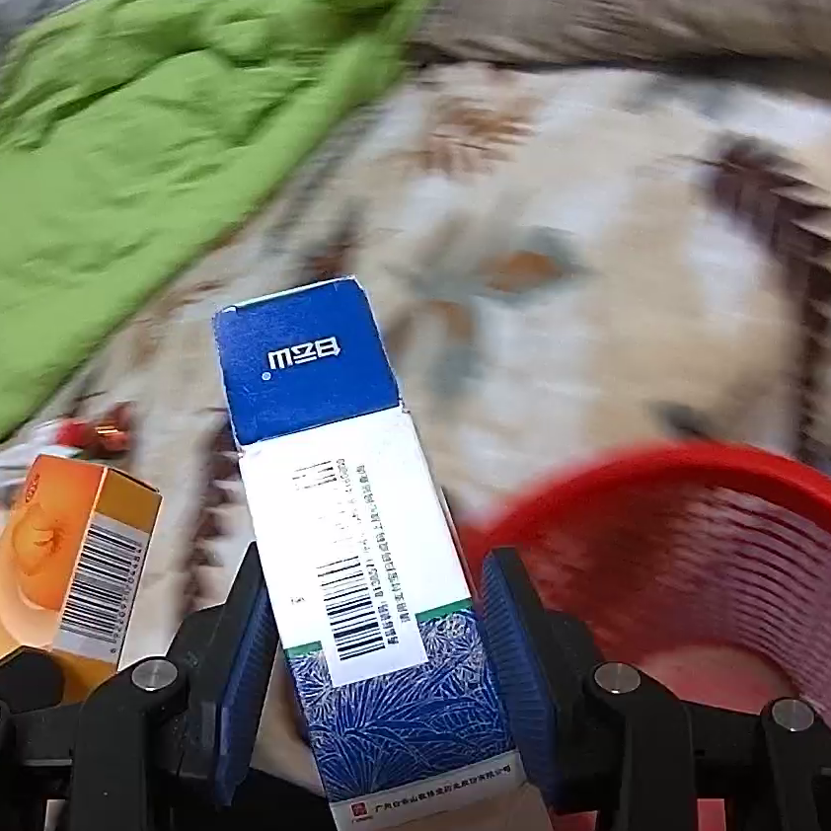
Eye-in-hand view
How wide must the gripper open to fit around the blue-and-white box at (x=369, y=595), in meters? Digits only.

0.035

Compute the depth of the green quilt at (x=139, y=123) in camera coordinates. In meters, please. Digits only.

0.729

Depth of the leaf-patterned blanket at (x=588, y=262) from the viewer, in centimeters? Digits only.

29.9

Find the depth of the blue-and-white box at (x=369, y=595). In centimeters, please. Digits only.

10.5

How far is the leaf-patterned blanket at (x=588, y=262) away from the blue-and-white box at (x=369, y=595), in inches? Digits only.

9.8

